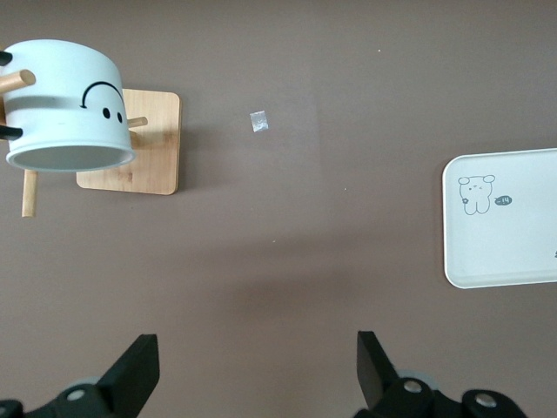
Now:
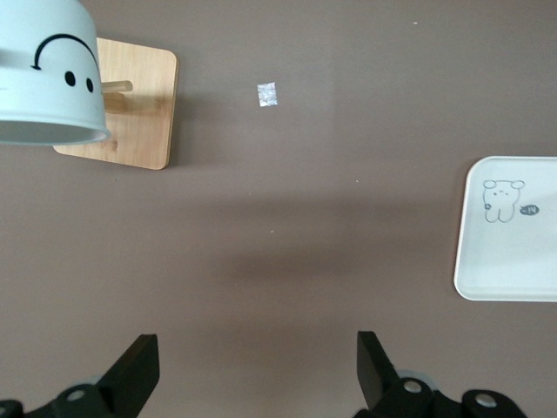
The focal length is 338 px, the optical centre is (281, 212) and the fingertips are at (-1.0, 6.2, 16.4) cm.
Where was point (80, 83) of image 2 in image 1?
[113, 116]
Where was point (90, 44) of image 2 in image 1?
[118, 88]
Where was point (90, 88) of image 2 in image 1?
[120, 119]
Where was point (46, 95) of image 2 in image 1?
[91, 126]
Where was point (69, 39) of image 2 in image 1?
[104, 85]
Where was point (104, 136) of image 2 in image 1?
[131, 157]
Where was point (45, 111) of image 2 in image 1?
[91, 137]
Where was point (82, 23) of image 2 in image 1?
[112, 73]
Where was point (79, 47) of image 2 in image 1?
[111, 90]
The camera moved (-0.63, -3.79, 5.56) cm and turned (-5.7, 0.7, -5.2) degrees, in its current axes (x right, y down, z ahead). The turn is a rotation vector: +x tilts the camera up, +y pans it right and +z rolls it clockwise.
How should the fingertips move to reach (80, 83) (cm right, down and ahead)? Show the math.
In image 1: (113, 116)
Lens distortion: small
Without the rotation = (113, 116) rotated by (5.7, -0.7, 5.2) degrees = (113, 62)
Disparity in x = 113 - 80 = 33 px
Pixels from centre = 113 - 281 = -168 px
Depth = (focal length * move right - pixels from centre * move ahead) / disparity = (338 * (-0.63) - (-168) * 5.56) / 33 = (-212.94 - (-934.08)) / 33 = 721.14 / 33 = 21.9 cm
Right of the camera ≈ -13.2 cm
Down from the camera ≈ -8.5 cm
From the fingertips = (right, down, depth) - fingertips = (-13.2, -8.5, 21.9) - (-1.0, 6.2, 16.4) = (-12.2, -14.7, 5.5) cm
Between the fingers? no
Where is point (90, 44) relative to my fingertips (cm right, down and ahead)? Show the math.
In image 1: (118, 88)
Lens distortion: small
Without the rotation = (118, 88) rotated by (5.7, -0.7, 5.2) degrees = (119, 32)
Disparity in x = 119 - 90 = 29 px
Pixels from centre = 119 - 281 = -162 px
Depth = (focal length * move right - pixels from centre * move ahead) / disparity = (338 * (-0.63) - (-162) * 5.56) / 29 = (-212.94 - (-900.72)) / 29 = 687.78 / 29 = 23.7 cm
Right of the camera ≈ -13.5 cm
Down from the camera ≈ -11.9 cm
From the fingertips = (right, down, depth) - fingertips = (-13.5, -11.9, 23.7) - (-1.0, 6.2, 16.4) = (-12.5, -18.1, 7.3) cm
Between the fingers? no
